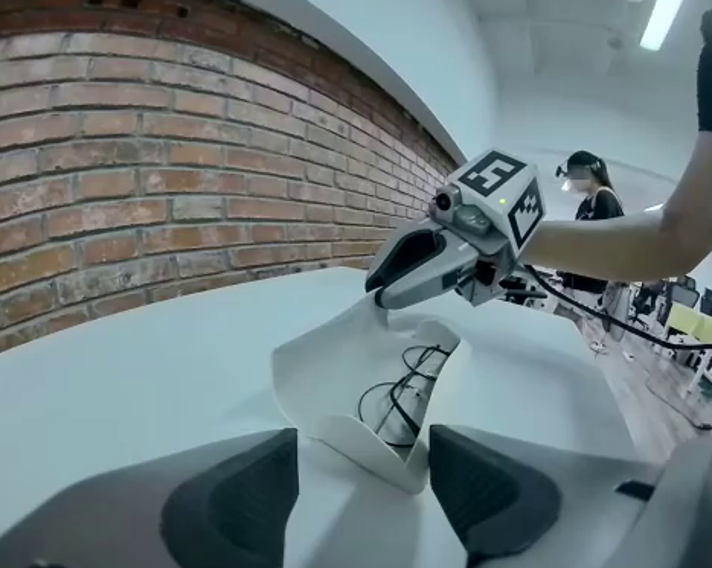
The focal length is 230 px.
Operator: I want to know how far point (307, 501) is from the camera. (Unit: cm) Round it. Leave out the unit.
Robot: 8
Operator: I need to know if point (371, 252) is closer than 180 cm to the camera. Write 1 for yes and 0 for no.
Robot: 1
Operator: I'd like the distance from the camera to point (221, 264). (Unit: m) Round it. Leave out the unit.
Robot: 0.50
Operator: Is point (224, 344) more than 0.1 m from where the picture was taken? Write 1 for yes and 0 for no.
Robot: 1
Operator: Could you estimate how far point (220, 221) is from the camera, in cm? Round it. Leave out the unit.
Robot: 48
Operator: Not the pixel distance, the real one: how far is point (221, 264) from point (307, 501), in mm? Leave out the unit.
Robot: 532
